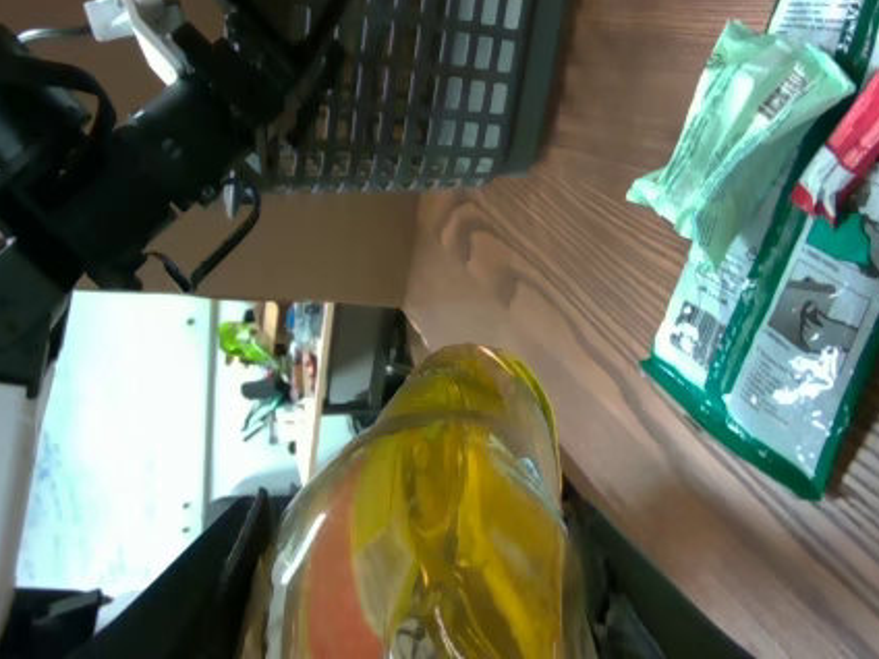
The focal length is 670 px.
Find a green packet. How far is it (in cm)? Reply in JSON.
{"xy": [774, 81], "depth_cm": 32.6}
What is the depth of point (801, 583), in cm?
34.7
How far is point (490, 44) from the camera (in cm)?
57.4
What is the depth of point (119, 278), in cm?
35.5
